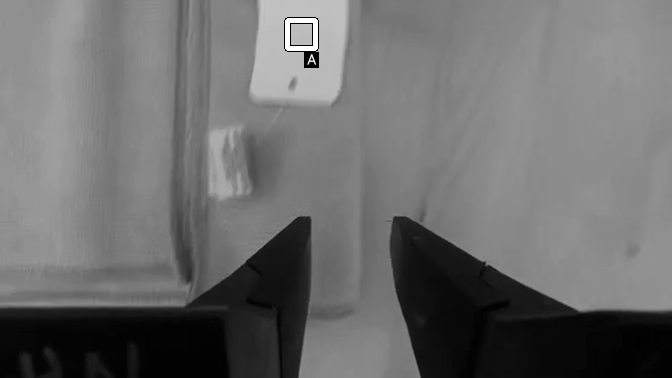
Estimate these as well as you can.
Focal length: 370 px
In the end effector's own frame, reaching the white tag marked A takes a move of 1 centimeter left, 6 centimeters up and 6 centimeters forward.
